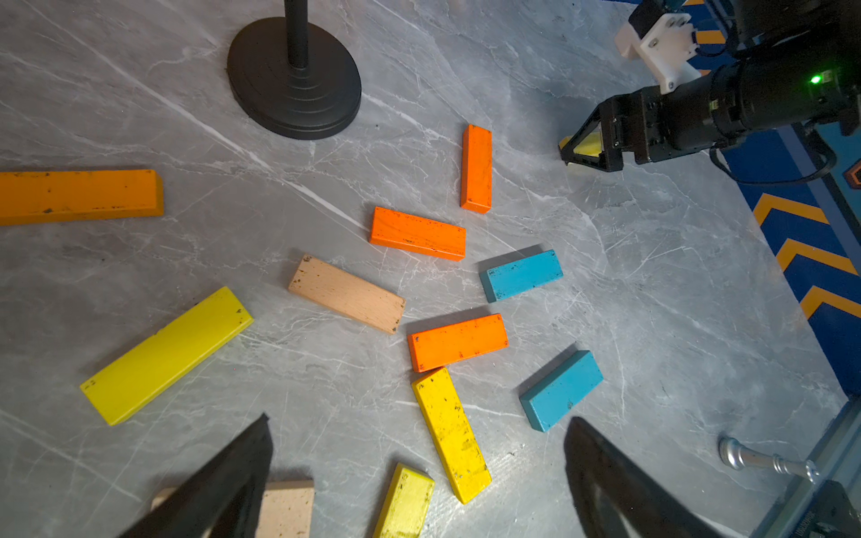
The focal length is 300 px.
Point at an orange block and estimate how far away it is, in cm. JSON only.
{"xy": [408, 232], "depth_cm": 26.9}
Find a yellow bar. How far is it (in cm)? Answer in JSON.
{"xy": [136, 378], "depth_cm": 18.3}
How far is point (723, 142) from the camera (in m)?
0.27
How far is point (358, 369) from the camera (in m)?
0.24
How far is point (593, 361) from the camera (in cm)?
30.2
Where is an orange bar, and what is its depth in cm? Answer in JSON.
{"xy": [476, 176], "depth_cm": 31.2}
